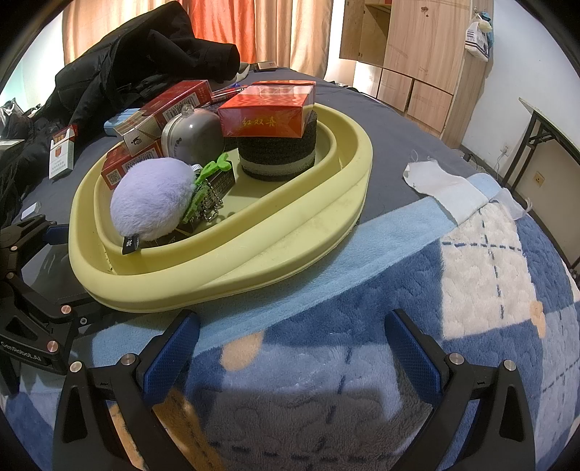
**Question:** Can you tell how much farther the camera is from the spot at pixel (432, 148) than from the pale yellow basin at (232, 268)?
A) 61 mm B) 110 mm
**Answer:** B) 110 mm

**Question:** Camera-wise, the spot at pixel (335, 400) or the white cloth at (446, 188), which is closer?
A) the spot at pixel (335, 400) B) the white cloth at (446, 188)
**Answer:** A) the spot at pixel (335, 400)

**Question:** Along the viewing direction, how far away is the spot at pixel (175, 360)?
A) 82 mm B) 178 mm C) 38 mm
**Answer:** A) 82 mm

